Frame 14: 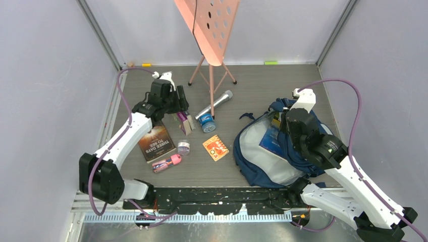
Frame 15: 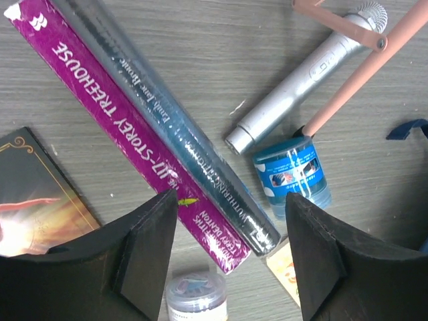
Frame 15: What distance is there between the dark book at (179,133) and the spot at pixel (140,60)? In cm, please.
4.4

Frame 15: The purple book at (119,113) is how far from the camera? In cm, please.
17.1

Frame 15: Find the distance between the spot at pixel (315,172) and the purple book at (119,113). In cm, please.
18.9

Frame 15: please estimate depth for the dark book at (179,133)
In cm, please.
15.8

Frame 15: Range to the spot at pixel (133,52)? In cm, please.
15.8

